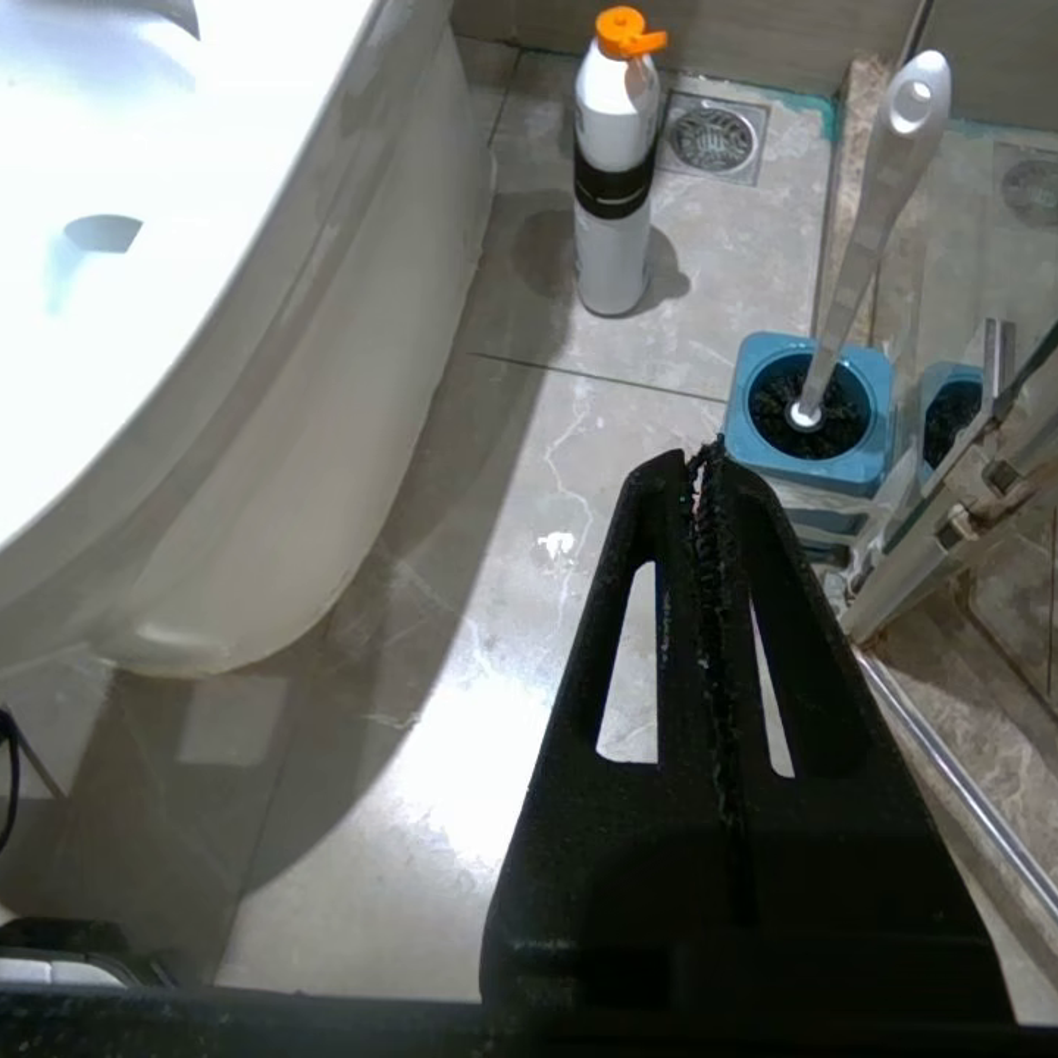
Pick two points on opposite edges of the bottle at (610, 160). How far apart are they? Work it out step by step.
Real size ≈ 5.6 cm
Edge pixels: (574, 157), (652, 164)
Apparent size = √((652 - 574)² + (164 - 157)²) = 78 px
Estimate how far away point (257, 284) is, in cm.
38.9
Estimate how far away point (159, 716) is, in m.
0.701
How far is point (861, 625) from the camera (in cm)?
62.1
